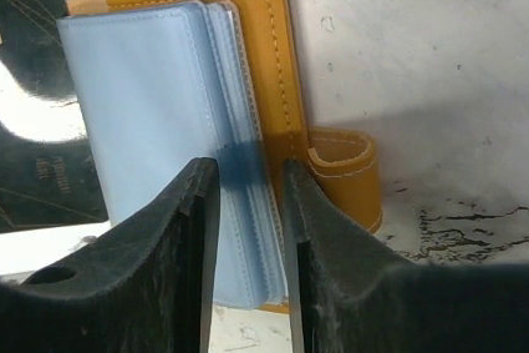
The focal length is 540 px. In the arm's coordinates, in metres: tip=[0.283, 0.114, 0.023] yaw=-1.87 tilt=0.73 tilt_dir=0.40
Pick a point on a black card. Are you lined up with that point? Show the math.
Black card: at (21, 175)
Where the gripper would land if it went straight down: (249, 171)
Gap right in the picture ~ -0.085 m
Gap up in the picture ~ -0.016 m
Picture right, in the arm's axes = (cos(yaw), sin(yaw)) = (cos(-1.87), sin(-1.87)) = (-0.295, -0.956)
Picture up, in the arm's axes = (-sin(yaw), cos(yaw)) = (0.956, -0.295)
Move = gap right * picture right + gap up * picture up = -0.085 * (-0.295, -0.956) + (-0.016) * (0.956, -0.295) = (0.010, 0.086) m
Target = tip + move = (0.283, 0.114) + (0.010, 0.086) = (0.293, 0.200) m
Length of the move = sqrt(0.010**2 + 0.086**2) = 0.087 m
Lined up (within 0.02 m)? 0.087 >= 0.02, so no
